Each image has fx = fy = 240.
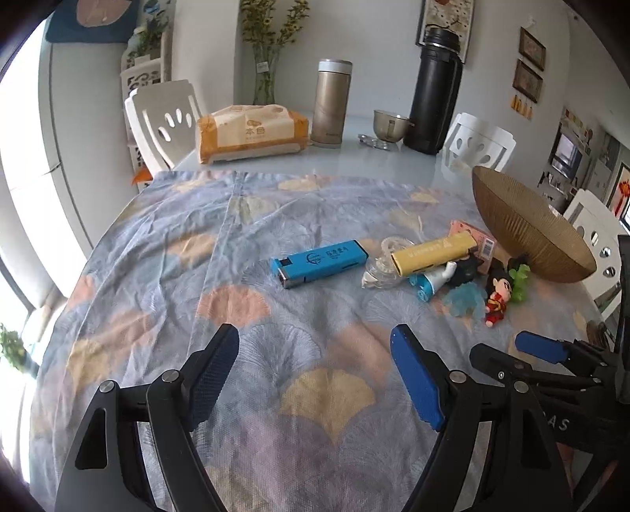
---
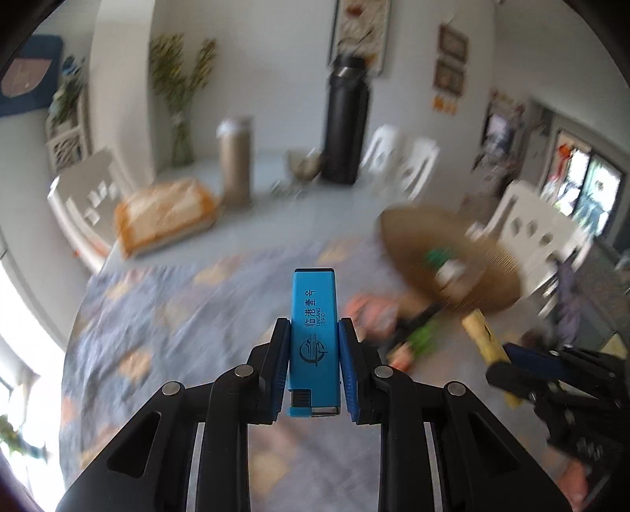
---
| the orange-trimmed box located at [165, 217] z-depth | 35.6 cm |
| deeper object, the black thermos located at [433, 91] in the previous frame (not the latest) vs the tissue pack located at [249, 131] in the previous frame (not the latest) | the black thermos |
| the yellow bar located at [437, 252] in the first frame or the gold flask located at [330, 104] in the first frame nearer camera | the yellow bar |
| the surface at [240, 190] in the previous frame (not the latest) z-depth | 28.7 cm |
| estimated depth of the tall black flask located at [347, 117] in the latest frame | 52.9 cm |
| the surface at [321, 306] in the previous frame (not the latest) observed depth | 17.6 cm |
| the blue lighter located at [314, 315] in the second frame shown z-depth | 12.1 cm |
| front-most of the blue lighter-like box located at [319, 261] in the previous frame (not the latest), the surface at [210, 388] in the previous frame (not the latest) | the surface at [210, 388] in the previous frame (not the latest) |
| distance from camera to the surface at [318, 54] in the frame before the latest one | 68.2 cm |
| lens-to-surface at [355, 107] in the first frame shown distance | 86.3 cm |
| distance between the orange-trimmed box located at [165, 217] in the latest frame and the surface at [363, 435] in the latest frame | 42.2 cm |
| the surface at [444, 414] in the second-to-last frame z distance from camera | 5.6 cm |
